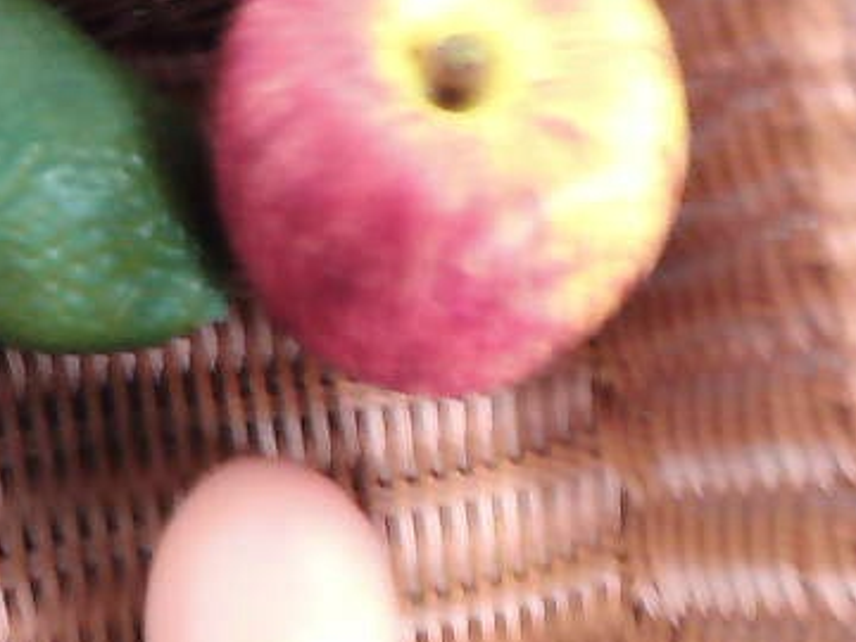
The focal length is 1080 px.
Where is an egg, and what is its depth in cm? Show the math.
Pixel: (272, 633)
Edge pixels: (143, 640), (398, 640)
Span in the image = 398 - 143 = 255 px
Actual span ~ 4.2 cm
Depth = focal length * actual span / span in the image = 1080 * 4.2 / 255 = 17.8 cm
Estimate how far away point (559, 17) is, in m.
0.146
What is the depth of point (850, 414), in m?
0.166
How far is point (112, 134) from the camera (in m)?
0.161
